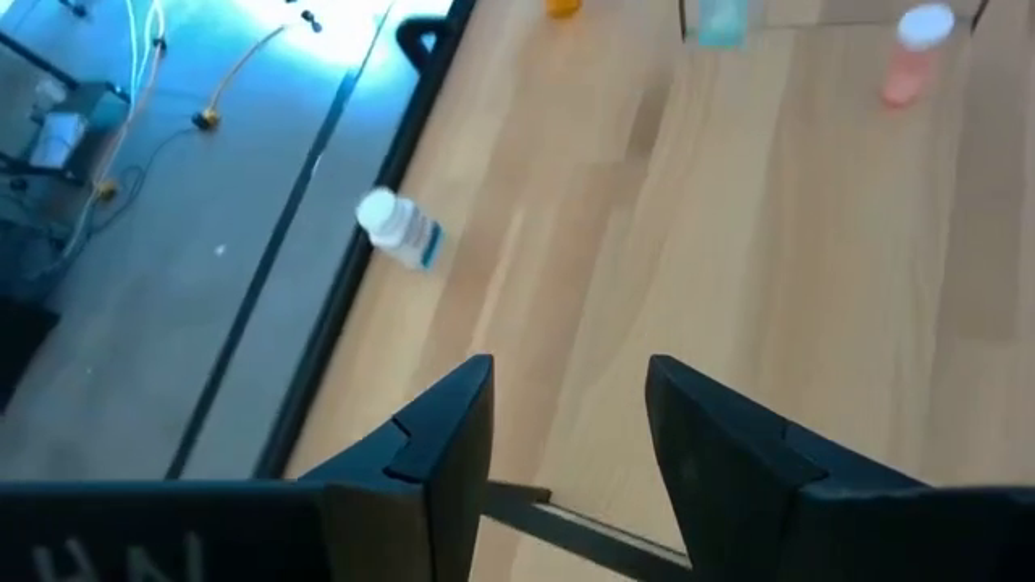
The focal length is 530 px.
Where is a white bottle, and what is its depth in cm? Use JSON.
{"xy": [405, 233], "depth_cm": 46.7}
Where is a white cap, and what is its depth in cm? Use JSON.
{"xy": [375, 210], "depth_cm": 45.2}
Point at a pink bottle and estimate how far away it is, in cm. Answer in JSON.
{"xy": [925, 25], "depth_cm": 31.2}
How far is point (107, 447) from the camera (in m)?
1.832
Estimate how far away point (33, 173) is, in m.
2.635
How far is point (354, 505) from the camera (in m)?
0.044
